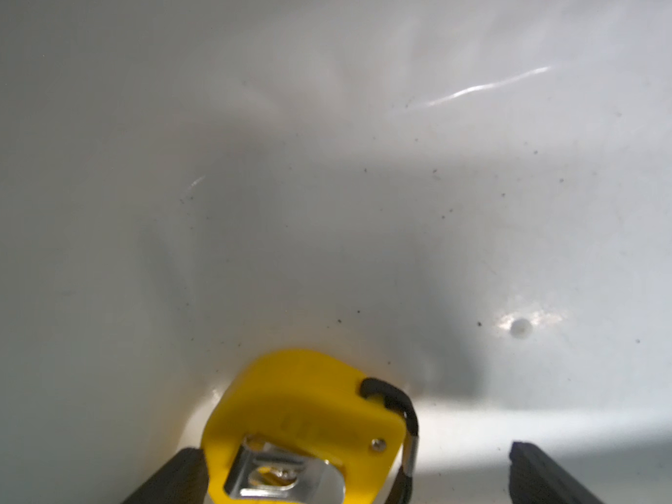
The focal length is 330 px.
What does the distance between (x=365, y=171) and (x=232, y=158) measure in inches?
1.44

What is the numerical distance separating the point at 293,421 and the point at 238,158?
69mm

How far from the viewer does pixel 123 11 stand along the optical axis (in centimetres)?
8.5

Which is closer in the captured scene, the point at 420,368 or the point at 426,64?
the point at 426,64

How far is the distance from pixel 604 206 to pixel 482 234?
0.030 m

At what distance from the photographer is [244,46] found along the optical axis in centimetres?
8.3

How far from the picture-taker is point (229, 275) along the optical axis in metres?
0.103

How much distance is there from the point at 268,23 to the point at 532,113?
0.066 metres

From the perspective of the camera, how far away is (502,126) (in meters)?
0.078

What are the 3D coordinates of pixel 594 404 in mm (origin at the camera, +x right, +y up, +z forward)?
(85, -47, 100)

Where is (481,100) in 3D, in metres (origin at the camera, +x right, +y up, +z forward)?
(0.035, 0.034, 0.077)

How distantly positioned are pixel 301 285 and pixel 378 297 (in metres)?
0.024

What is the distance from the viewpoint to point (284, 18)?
0.080 m

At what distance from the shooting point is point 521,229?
8.6 cm

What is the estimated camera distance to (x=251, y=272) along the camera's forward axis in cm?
10.1

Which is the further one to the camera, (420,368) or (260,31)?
(420,368)

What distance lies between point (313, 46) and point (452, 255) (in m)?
0.062

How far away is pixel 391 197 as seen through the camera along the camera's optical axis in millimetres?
89

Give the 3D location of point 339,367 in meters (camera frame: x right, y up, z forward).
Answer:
(0.001, -0.035, 0.103)

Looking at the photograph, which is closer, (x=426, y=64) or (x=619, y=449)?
(x=426, y=64)

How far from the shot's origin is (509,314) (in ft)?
0.310
